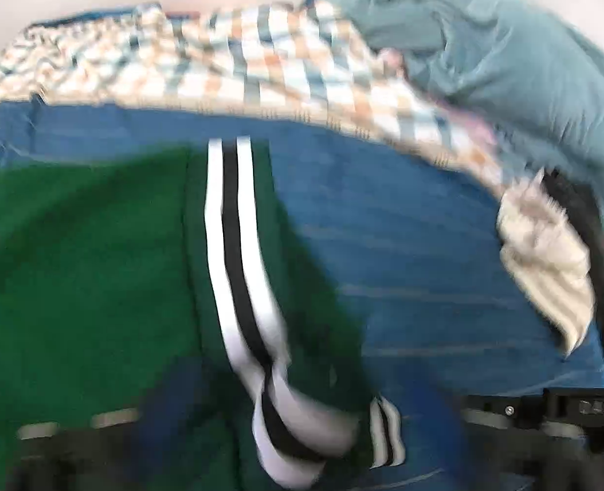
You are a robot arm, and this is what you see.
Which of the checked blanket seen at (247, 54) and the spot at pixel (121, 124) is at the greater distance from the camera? the checked blanket seen at (247, 54)
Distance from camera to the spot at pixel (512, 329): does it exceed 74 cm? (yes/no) no
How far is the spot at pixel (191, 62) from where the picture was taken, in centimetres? 53.4 cm
